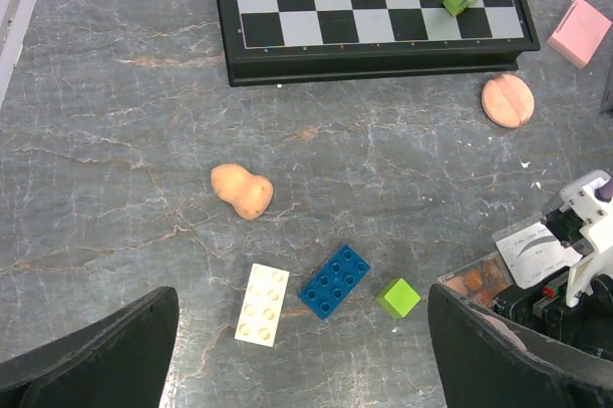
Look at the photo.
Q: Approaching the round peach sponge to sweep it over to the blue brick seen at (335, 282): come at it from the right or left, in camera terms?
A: right
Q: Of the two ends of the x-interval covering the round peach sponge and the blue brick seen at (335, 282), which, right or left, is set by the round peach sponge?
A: right
